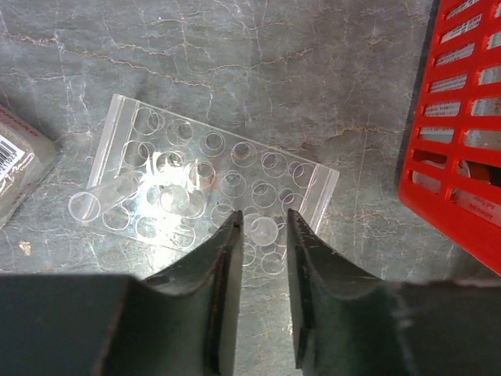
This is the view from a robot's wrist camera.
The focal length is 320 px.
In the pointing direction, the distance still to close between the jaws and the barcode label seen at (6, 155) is 4.0 cm.
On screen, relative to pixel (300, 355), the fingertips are higher.
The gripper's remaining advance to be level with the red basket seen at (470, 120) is 4.0 cm.
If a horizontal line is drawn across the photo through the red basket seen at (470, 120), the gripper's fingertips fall below it.
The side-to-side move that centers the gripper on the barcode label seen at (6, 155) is 14.0 cm left.
